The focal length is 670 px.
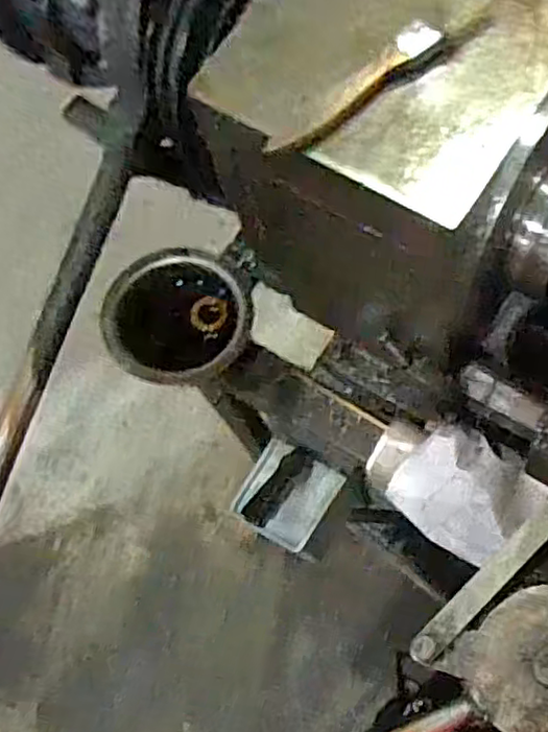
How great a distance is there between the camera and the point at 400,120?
1.286ft

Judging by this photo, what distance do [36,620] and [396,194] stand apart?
133.8cm

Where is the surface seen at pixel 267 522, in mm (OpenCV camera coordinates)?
(-5, 162, 663)

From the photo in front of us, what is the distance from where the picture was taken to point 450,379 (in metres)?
0.506

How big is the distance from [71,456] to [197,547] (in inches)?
13.54

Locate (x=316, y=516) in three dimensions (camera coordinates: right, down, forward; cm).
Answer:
(4.3, 15.8, 66.7)

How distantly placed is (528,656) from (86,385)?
134.5 centimetres

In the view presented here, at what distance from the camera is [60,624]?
139.8cm

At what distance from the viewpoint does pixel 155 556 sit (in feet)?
4.584

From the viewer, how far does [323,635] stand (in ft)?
4.025

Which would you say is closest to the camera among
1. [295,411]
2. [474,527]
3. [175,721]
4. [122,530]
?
[474,527]

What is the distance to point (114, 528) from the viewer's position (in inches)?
57.23

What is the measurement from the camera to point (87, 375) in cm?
158.8

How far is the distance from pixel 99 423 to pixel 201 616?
0.486 meters

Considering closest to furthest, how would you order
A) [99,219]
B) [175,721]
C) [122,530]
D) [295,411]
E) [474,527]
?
[99,219] < [474,527] < [295,411] < [175,721] < [122,530]

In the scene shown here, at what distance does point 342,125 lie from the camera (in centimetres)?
39.4

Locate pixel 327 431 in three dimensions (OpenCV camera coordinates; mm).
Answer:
(54, 72, 667)

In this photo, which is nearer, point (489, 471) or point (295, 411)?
point (489, 471)

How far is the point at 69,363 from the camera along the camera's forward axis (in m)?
1.578

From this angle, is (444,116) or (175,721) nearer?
(444,116)

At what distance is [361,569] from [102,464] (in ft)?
2.022

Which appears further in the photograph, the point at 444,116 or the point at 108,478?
the point at 108,478

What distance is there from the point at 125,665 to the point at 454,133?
1251mm
